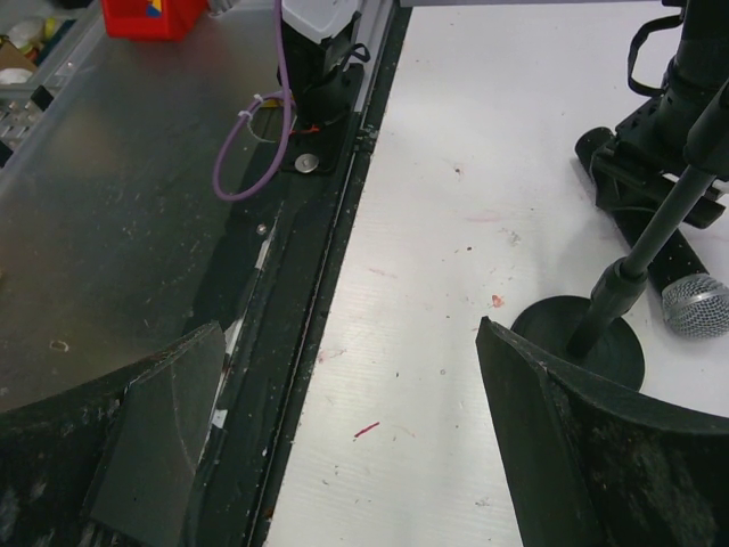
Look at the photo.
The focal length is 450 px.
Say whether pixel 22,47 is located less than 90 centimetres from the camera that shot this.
No

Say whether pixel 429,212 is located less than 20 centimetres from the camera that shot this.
No

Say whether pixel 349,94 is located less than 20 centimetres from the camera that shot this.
No

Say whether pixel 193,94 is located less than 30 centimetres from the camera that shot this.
No

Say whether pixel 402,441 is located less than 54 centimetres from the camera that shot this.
Yes

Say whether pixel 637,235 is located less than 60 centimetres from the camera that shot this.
Yes

